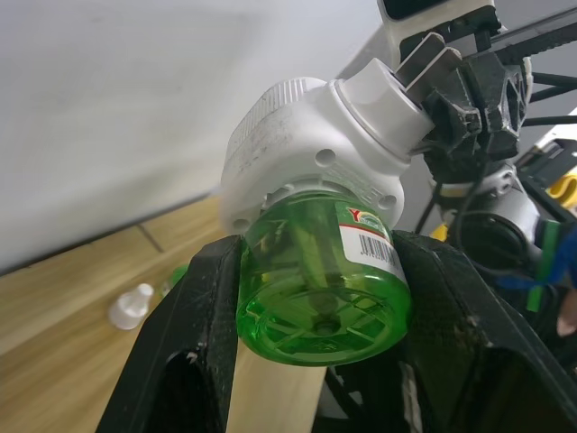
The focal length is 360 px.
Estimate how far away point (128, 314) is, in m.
0.317
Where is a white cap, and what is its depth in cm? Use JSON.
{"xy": [129, 310], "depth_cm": 31.8}
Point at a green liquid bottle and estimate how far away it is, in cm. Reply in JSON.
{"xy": [325, 297], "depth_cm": 7.4}
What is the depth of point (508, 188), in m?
0.242
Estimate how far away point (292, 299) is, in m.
0.075
